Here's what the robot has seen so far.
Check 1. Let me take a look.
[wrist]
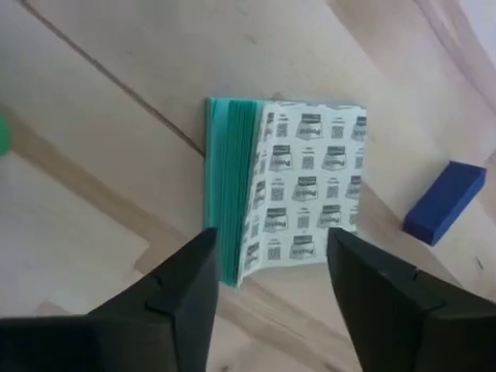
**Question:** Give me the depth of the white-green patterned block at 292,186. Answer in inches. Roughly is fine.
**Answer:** Approx. 6 inches.

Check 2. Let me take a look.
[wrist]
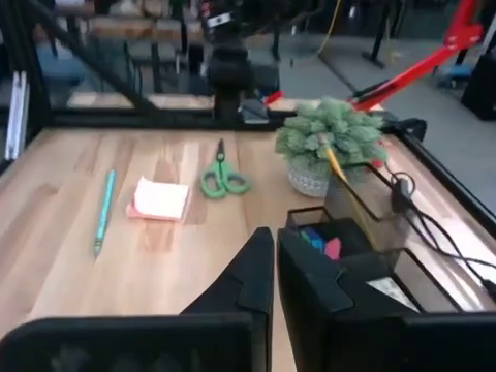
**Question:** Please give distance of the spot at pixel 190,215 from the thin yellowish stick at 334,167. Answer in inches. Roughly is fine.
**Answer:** Approx. 8 inches.

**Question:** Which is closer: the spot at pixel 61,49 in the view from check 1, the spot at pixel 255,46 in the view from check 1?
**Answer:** The spot at pixel 61,49 in the view from check 1.

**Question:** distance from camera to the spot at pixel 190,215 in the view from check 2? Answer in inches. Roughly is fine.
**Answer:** Approx. 19 inches.

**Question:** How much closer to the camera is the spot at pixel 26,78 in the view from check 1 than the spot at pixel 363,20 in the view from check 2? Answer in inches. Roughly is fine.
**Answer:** 172 inches.

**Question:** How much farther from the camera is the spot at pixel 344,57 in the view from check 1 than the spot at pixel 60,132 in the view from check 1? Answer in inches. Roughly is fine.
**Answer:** Approx. 1 inch.

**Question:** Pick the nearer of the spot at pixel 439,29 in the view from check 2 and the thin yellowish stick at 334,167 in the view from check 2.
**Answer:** The thin yellowish stick at 334,167 in the view from check 2.

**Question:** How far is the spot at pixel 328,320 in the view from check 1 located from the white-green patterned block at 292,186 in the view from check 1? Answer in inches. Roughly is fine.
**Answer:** Approx. 3 inches.

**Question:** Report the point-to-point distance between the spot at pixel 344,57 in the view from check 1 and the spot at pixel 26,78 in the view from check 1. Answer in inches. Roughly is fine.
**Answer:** Approx. 5 inches.

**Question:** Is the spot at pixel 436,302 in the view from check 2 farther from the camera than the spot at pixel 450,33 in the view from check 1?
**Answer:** Yes.

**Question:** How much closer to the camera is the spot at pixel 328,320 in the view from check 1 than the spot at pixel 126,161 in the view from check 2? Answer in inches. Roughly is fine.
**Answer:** 15 inches.

